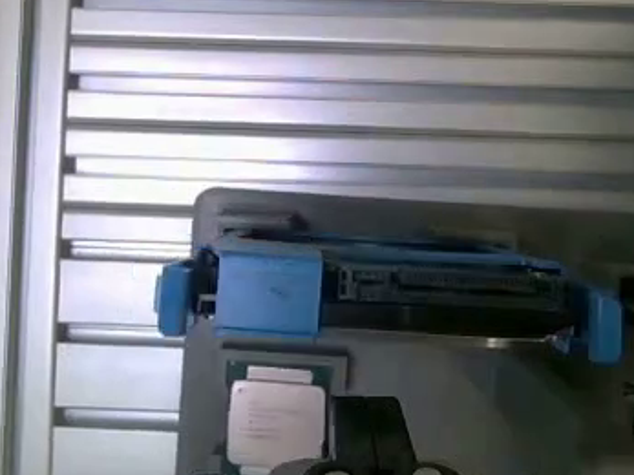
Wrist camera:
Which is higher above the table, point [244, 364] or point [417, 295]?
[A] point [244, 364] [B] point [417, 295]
[B] point [417, 295]

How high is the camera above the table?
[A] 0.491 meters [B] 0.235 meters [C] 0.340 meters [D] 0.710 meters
[C] 0.340 meters

